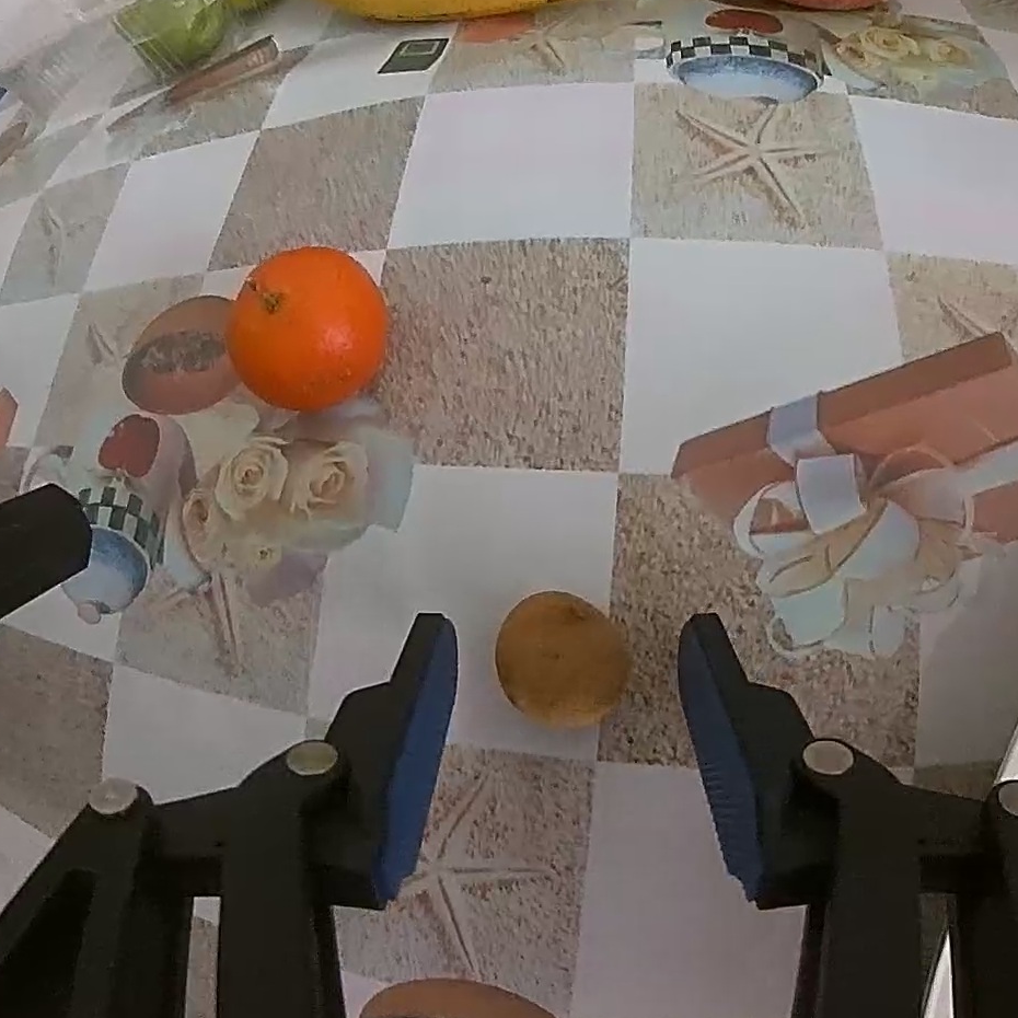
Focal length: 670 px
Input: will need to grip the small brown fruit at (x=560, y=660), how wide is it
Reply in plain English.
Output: The small brown fruit at (x=560, y=660) measures 2.6 centimeters across.
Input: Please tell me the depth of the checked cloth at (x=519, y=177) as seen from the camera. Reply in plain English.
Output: Measured from the camera, the checked cloth at (x=519, y=177) is 17.7 centimeters away.
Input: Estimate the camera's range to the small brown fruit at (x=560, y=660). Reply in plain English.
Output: Along the camera's viewing axis, the small brown fruit at (x=560, y=660) is 11.6 centimeters out.
